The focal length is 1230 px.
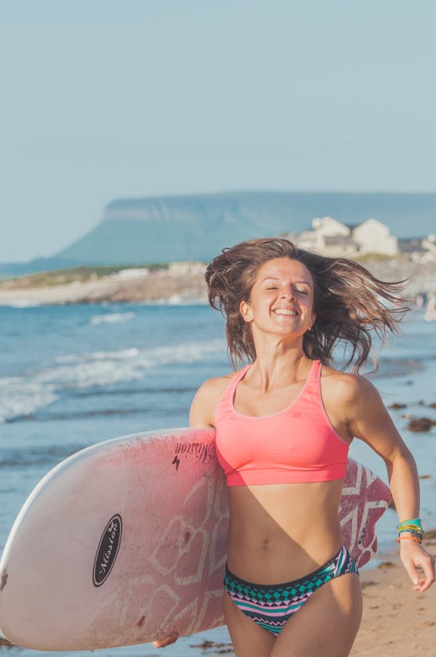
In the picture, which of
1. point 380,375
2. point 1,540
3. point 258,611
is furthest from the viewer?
point 380,375

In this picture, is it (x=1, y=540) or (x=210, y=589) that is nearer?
(x=210, y=589)

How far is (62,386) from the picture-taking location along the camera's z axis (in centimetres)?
2372

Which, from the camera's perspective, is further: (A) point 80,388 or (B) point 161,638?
(A) point 80,388

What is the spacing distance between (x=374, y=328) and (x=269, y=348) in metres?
0.44

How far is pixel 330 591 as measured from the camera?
3.27 m

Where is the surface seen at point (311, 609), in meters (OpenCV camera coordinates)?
(0.25, 0.74, 3.25)

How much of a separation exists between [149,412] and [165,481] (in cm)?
1321

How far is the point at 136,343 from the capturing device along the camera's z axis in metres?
43.3

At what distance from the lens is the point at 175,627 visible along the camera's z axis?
386 centimetres

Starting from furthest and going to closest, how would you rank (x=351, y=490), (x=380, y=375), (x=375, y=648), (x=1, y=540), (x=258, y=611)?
(x=380, y=375) → (x=1, y=540) → (x=375, y=648) → (x=351, y=490) → (x=258, y=611)

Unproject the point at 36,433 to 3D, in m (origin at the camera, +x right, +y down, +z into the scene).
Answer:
(-2.24, 1.30, 15.22)

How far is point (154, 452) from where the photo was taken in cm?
378

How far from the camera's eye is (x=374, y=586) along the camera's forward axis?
6.86 metres

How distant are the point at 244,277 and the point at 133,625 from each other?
1118mm

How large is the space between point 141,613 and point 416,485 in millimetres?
956

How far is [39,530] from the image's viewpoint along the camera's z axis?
3.47 metres

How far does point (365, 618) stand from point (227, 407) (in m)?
3.03

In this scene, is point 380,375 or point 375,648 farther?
point 380,375

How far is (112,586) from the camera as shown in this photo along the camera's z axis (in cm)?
370

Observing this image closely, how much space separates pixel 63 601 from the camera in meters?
3.57

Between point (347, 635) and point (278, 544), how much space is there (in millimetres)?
303

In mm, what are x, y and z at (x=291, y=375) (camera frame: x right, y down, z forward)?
(211, 133, 3514)
